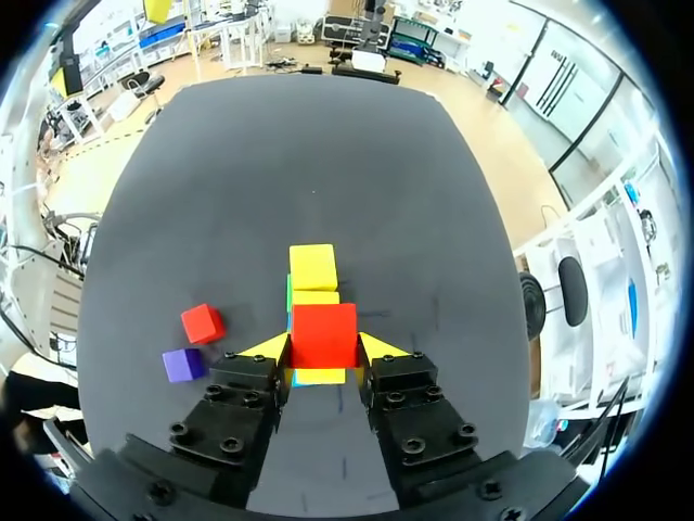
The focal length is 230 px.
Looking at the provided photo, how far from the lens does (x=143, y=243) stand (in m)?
0.225

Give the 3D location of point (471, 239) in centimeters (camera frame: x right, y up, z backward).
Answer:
(20.0, 2.0, -28.6)

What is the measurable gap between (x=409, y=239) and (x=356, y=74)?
2.069 m

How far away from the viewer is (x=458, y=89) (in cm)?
225.2

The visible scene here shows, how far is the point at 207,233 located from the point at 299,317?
20.0cm

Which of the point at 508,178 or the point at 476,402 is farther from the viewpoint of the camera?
the point at 508,178

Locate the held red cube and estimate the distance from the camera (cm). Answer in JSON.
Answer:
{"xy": [323, 335], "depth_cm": 9.9}

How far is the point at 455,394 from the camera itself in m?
0.201

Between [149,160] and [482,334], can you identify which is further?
[149,160]

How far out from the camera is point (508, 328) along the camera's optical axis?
239 millimetres

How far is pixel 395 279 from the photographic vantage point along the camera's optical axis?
0.249 metres

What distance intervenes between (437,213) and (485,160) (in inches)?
77.00

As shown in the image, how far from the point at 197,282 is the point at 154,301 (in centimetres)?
6.5

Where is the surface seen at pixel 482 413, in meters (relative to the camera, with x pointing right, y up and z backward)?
(0.192, -0.205, -0.191)

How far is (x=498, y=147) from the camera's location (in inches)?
69.37

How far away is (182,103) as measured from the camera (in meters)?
0.345

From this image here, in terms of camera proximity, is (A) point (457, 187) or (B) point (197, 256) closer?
(B) point (197, 256)

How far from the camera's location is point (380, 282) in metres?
0.246
